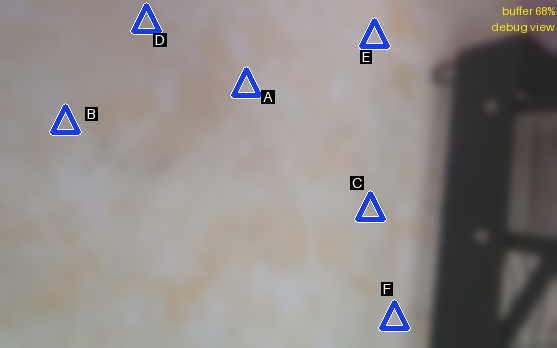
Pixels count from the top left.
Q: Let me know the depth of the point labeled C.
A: 0.321 meters.
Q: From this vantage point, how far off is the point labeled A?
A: 0.254 meters.
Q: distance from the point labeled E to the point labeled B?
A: 0.247 meters.
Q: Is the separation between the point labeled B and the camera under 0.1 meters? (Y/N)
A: N.
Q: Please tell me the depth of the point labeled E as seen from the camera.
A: 0.327 meters.
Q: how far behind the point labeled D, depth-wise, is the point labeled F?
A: 0.119 meters.
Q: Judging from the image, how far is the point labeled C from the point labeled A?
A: 0.142 meters.
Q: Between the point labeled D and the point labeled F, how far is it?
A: 0.285 meters.
